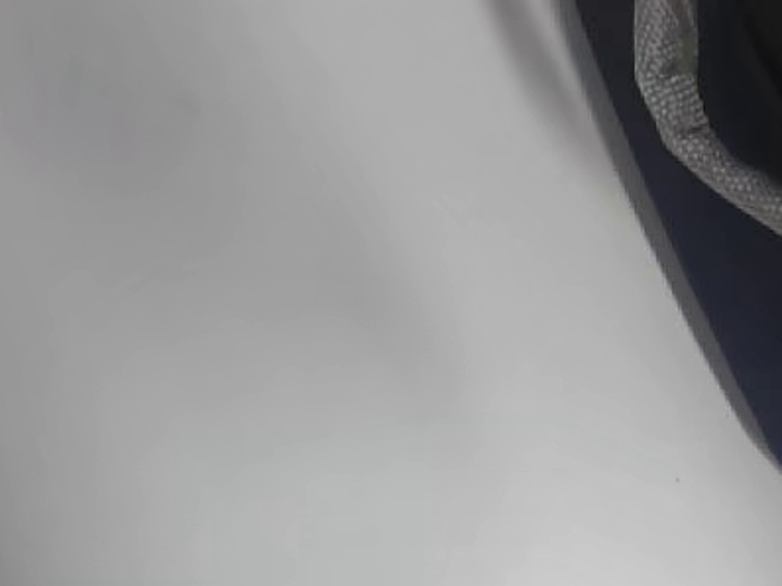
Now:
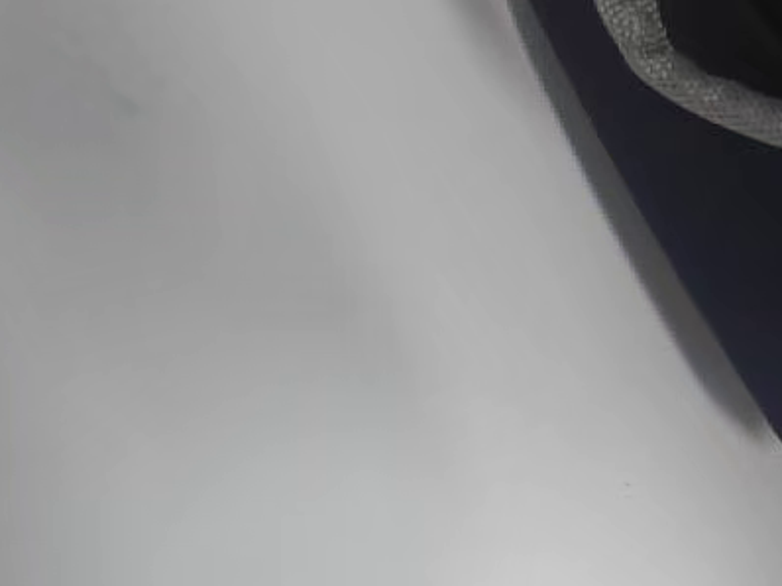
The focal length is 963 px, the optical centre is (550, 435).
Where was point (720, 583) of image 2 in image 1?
[759, 582]
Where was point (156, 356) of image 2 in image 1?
[200, 357]
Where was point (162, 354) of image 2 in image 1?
[206, 355]
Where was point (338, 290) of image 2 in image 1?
[378, 290]
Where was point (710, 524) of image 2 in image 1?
[749, 523]
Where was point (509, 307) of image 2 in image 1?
[547, 306]
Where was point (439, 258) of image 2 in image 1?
[477, 258]
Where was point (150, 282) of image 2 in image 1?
[194, 284]
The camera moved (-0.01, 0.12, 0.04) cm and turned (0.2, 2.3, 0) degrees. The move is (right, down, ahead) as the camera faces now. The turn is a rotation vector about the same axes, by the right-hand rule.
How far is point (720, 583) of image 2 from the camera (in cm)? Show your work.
In image 1: (759, 582)
Lens distortion: small
Without the rotation = (759, 582) rotated by (-0.2, -2.3, 0) degrees = (719, 584)
Shift in x = 719 - 720 = -1 px, too small to triangulate
Depth by eye: about 39.6 cm
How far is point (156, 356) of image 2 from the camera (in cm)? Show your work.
In image 1: (200, 357)
Lens distortion: small
Without the rotation = (200, 357) rotated by (-0.2, -2.3, 0) degrees = (156, 359)
Shift in y = 359 - 356 = 3 px, too small to triangulate
Depth by eye: about 37.0 cm
